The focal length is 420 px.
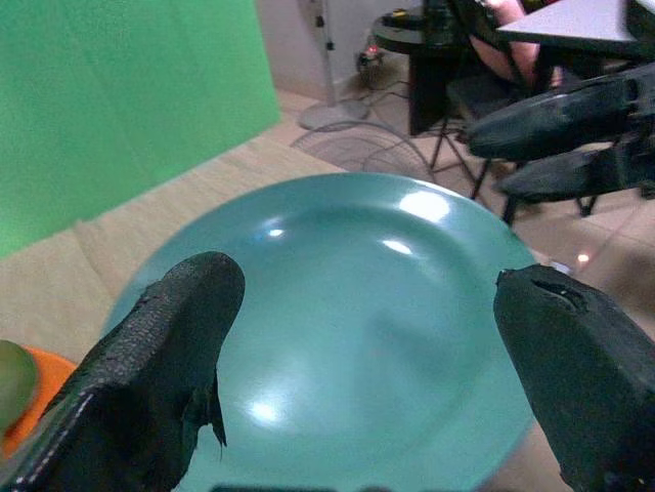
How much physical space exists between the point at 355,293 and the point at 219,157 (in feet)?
0.852

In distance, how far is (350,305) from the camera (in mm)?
239

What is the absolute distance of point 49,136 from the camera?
13.05 inches

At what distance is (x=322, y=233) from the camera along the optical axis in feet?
0.919

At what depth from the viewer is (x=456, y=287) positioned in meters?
0.227

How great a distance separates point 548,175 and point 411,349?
4.06 inches

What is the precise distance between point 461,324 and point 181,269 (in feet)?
0.531

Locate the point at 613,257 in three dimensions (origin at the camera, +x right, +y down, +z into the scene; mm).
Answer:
(720, 27, 1059)

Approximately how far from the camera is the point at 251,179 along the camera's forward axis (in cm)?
39.2

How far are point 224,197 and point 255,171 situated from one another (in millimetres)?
46

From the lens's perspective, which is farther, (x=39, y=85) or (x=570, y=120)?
(x=39, y=85)

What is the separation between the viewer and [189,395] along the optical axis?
0.240ft

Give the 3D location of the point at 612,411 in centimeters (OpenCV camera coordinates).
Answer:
(4.2, 2.5, 6.3)

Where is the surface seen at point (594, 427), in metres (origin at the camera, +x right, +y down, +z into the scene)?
(0.042, 0.029, 0.066)

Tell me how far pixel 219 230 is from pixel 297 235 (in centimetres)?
5.1

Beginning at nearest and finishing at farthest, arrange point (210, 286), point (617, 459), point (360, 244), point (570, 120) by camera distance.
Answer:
1. point (617, 459)
2. point (210, 286)
3. point (570, 120)
4. point (360, 244)

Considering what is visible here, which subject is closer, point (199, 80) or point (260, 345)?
point (260, 345)

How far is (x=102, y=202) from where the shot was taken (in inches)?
14.90

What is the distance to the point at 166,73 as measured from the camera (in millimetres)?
372

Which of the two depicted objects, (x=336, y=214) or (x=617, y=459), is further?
(x=336, y=214)

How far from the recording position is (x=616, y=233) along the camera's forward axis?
1115 millimetres

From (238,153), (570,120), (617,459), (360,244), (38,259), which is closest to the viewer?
(617,459)

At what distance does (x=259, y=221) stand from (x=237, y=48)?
0.224 meters
